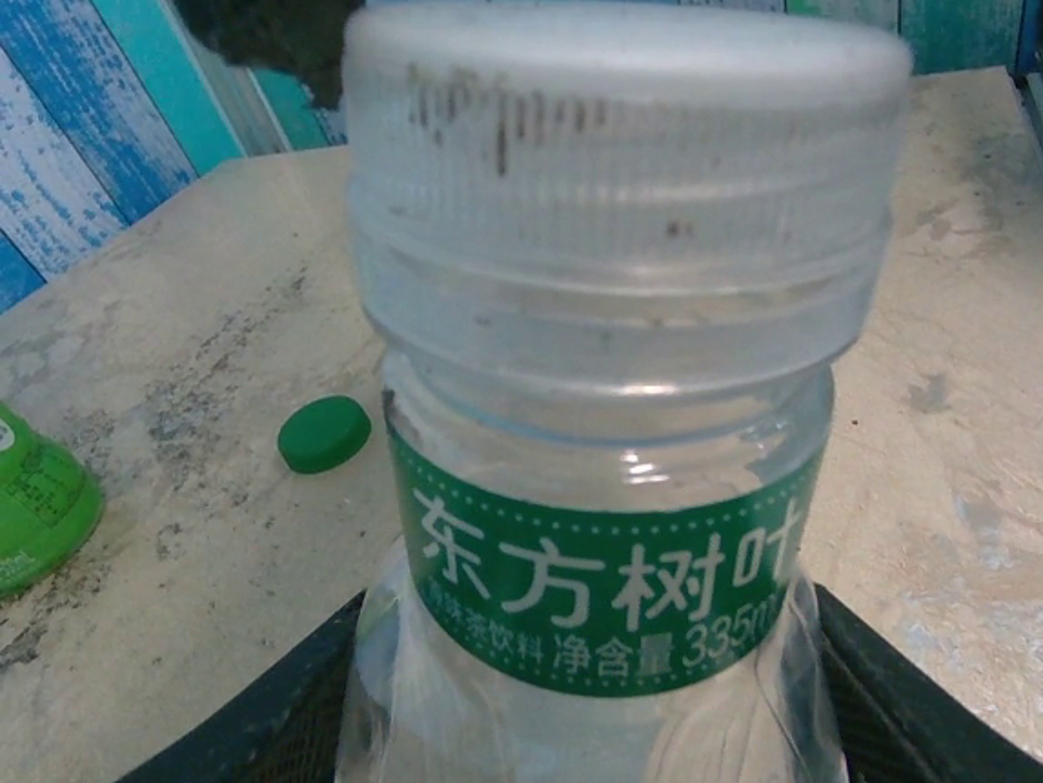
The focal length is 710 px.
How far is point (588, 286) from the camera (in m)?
0.040
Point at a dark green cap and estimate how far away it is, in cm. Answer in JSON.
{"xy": [324, 434], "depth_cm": 31.2}
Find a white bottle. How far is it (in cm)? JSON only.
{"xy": [621, 224], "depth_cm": 3.8}
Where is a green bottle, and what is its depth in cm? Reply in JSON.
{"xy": [50, 501], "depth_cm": 29.1}
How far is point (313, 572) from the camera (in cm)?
26.5
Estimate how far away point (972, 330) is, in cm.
28.2
